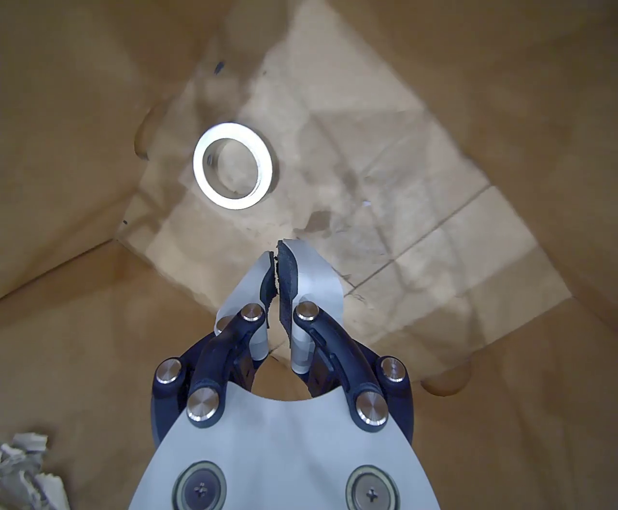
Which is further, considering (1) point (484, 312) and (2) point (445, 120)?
(1) point (484, 312)

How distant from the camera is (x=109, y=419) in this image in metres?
0.123

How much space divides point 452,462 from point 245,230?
22.8 centimetres

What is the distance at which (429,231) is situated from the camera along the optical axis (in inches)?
5.90

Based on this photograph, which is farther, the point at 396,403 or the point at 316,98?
the point at 316,98

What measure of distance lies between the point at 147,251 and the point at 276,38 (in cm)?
17.5

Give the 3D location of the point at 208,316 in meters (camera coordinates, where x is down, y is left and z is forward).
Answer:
(0.061, 0.079, 0.206)

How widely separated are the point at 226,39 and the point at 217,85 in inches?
0.90

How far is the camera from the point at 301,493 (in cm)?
4.5

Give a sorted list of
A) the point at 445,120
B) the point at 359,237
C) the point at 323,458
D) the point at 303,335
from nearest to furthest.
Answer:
the point at 323,458 → the point at 303,335 → the point at 445,120 → the point at 359,237

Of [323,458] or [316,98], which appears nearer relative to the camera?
[323,458]

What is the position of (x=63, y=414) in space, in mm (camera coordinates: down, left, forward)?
(86, 121, 110)

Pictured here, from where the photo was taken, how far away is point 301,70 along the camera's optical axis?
0.121 m

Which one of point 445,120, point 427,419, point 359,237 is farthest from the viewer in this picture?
point 427,419

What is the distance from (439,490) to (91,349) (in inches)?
9.85

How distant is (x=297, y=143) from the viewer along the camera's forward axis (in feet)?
0.452

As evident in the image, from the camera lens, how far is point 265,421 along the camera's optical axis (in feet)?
0.186

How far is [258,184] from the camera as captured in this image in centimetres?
14.8

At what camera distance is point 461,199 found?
138mm

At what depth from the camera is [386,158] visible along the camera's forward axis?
0.441ft

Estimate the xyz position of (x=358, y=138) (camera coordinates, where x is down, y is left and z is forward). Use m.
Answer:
(-0.063, -0.035, 0.132)

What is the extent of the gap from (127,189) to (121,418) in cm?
14.1

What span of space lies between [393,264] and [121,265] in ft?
0.670
